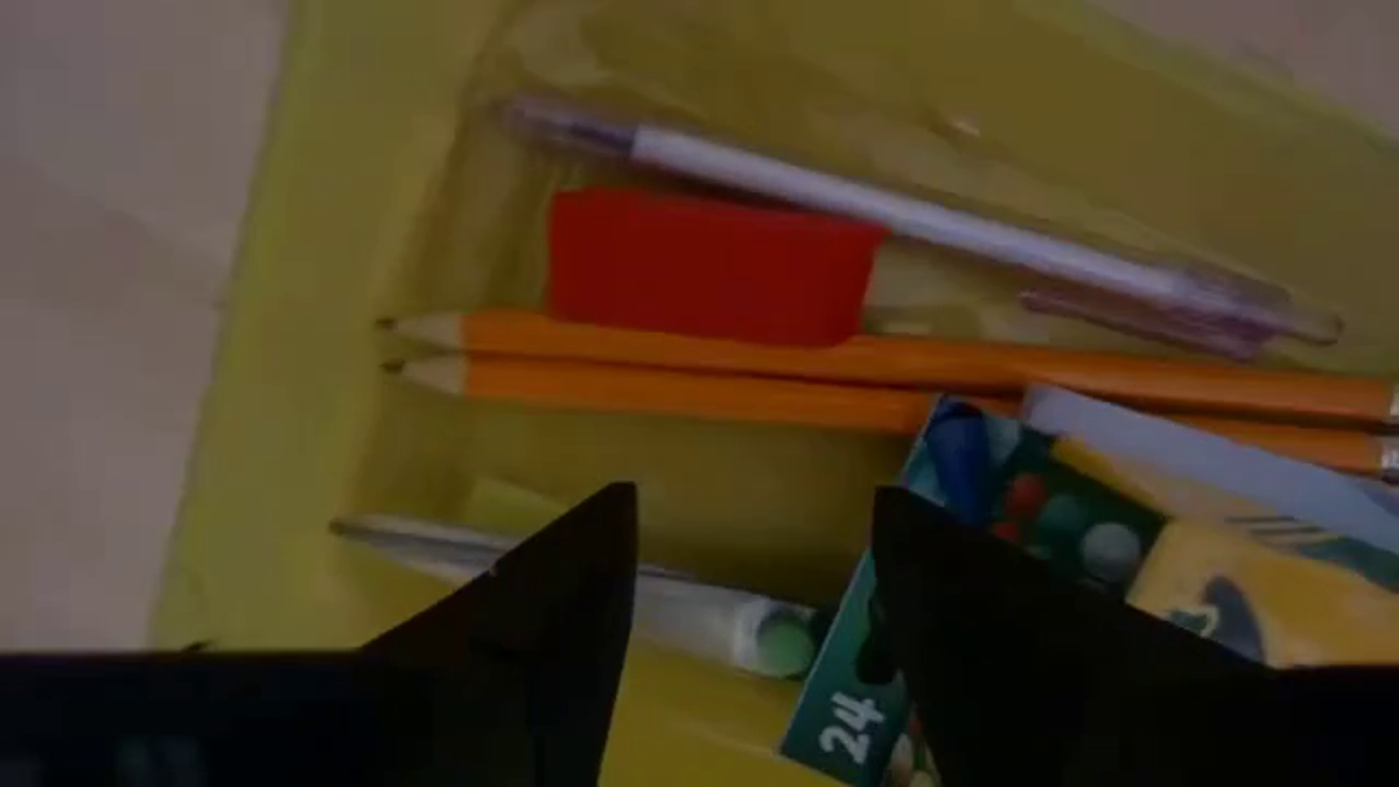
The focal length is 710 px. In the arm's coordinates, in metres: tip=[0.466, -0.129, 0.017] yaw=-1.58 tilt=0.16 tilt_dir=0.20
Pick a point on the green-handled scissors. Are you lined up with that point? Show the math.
Green-handled scissors: pixel (680, 624)
Where the gripper would land: (766, 495)
Gap right in the picture ≈ -0.014 m
Gap up in the picture ≈ -0.020 m
Picture right, in the arm's axes = (cos(yaw), sin(yaw)) = (cos(-1.58), sin(-1.58)) = (-0.009, -1.000)
Picture up, in the arm's axes = (-sin(yaw), cos(yaw)) = (1.000, -0.009)
Move = gap right * picture right + gap up * picture up = -0.014 * (-0.009, -1.000) + (-0.020) * (1.000, -0.009) = (-0.020, 0.014) m
Goal = tip + move = (0.466, -0.129) + (-0.020, 0.014) = (0.446, -0.115) m
Length of the move = sqrt((-0.020)^2 + 0.014^2) = 0.024 m
Lined up (within 0.02 m)? 0.024 >= 0.02, so no
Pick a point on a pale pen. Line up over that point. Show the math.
Pale pen: pixel (919, 219)
Where the gripper would land: (766, 495)
Gap right in the picture ≈ 0.023 m
Gap up in the picture ≈ 0.046 m
Picture right, in the arm's axes = (cos(yaw), sin(yaw)) = (cos(-1.58), sin(-1.58)) = (-0.009, -1.000)
Picture up, in the arm's axes = (-sin(yaw), cos(yaw)) = (1.000, -0.009)
Move = gap right * picture right + gap up * picture up = 0.023 * (-0.009, -1.000) + 0.046 * (1.000, -0.009) = (0.046, -0.023) m
Goal = tip + move = (0.466, -0.129) + (0.046, -0.023) = (0.512, -0.152) m
Length of the move = sqrt(0.046^2 + (-0.023)^2) = 0.051 m
Lined up before moving (within 0.02 m)? 0.051 >= 0.02, so no
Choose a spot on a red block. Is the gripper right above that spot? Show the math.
Red block: pixel (711, 267)
Where the gripper would land: (766, 495)
Gap right in the picture ≈ -0.009 m
Gap up in the picture ≈ 0.039 m
Picture right, in the arm's axes = (cos(yaw), sin(yaw)) = (cos(-1.58), sin(-1.58)) = (-0.009, -1.000)
Picture up, in the arm's axes = (-sin(yaw), cos(yaw)) = (1.000, -0.009)
Move = gap right * picture right + gap up * picture up = -0.009 * (-0.009, -1.000) + 0.039 * (1.000, -0.009) = (0.039, 0.009) m
Goal = tip + move = (0.466, -0.129) + (0.039, 0.009) = (0.505, -0.120) m
Length of the move = sqrt(0.039^2 + 0.009^2) = 0.040 m
Lined up (within 0.02 m)? 0.040 >= 0.02, so no
